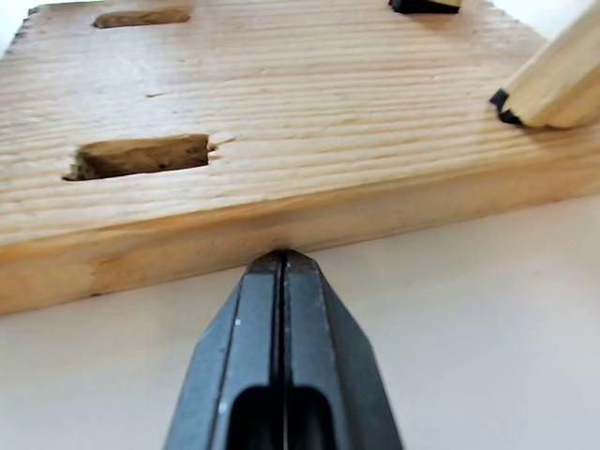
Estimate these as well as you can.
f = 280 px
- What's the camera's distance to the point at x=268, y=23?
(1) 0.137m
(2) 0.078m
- 1
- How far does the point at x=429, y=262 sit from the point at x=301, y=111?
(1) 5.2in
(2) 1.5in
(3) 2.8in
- 3
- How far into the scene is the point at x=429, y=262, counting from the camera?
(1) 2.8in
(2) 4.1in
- 2
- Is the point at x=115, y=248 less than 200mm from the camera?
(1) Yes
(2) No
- 1
